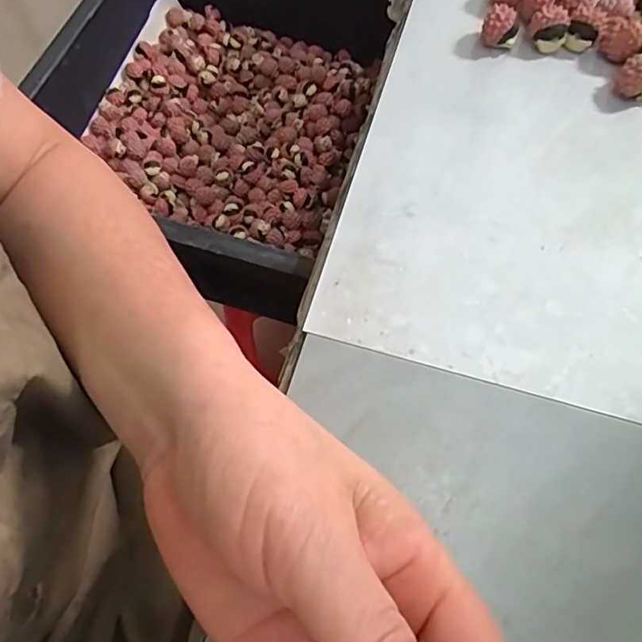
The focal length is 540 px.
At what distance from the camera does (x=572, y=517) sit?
0.641ft

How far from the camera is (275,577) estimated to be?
13.1 centimetres

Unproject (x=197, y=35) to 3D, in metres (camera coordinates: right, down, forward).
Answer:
(-0.160, -0.372, 0.698)

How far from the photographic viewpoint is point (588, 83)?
0.948 ft

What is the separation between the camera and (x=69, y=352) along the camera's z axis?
0.217 meters

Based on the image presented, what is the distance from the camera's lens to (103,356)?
20.5cm

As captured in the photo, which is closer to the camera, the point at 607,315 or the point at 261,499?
the point at 261,499

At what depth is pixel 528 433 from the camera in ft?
0.685

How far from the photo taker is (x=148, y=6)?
2.257 ft

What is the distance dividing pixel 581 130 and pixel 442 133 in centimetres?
7.2

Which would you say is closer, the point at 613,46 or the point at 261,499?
the point at 261,499

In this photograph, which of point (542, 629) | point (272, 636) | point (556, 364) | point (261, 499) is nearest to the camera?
point (261, 499)

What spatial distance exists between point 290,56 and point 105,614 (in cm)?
63.0

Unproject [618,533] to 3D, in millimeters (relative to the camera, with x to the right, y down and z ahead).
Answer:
(109, 77, 194)

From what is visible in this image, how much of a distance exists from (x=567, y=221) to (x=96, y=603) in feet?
0.956

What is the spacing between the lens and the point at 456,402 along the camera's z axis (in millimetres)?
215

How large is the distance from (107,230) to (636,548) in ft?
0.812

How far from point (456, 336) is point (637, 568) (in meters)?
0.105

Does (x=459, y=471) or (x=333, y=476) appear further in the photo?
(x=459, y=471)

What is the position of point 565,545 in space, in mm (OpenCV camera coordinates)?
(89, 81, 193)

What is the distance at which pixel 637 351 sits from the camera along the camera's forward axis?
0.224 meters

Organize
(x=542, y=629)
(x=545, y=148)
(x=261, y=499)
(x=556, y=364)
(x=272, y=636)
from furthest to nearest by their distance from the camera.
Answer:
(x=545, y=148)
(x=556, y=364)
(x=542, y=629)
(x=272, y=636)
(x=261, y=499)

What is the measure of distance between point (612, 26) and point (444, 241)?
0.539 feet
